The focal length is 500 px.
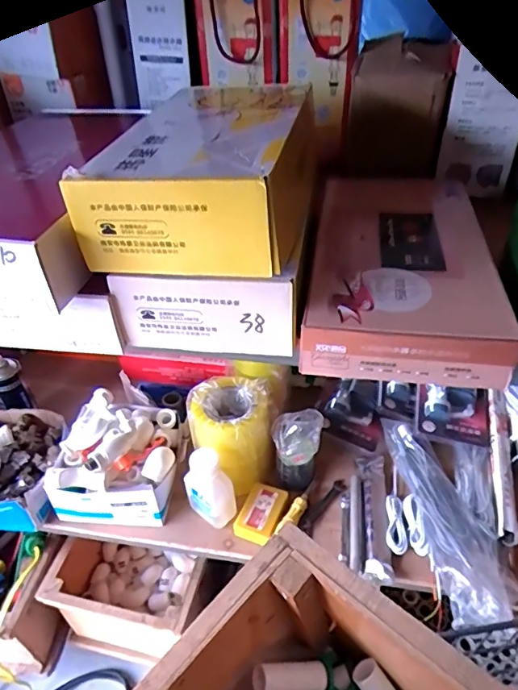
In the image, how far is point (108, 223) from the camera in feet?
1.325

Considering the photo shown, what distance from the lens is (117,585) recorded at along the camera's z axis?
1.134 metres

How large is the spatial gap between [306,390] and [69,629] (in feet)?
2.522

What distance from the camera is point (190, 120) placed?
1.765ft

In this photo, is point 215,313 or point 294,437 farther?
point 294,437

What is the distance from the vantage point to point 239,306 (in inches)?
17.42

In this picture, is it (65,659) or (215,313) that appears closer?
(215,313)

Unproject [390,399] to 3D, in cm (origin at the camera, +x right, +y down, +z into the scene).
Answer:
(27.1, 11.2, 101.8)

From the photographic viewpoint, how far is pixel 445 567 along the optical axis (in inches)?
30.03

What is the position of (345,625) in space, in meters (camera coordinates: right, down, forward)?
(0.064, 0.209, 0.369)

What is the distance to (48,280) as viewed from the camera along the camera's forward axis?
1.311 ft

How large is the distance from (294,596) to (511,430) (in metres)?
0.751

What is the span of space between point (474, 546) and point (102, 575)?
2.759ft

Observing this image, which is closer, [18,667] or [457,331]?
[457,331]

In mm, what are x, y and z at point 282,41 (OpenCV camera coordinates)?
(35, -447, 731)

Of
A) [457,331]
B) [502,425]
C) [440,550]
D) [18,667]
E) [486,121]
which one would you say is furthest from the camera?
[18,667]

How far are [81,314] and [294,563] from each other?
0.287m

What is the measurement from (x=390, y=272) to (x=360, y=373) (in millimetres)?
115

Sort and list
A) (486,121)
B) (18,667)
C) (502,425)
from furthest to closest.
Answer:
(18,667), (502,425), (486,121)

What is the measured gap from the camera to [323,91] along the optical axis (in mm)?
759

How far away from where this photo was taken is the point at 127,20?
0.693 meters

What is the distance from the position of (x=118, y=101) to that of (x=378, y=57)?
0.389m

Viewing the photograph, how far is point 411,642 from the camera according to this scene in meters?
0.310
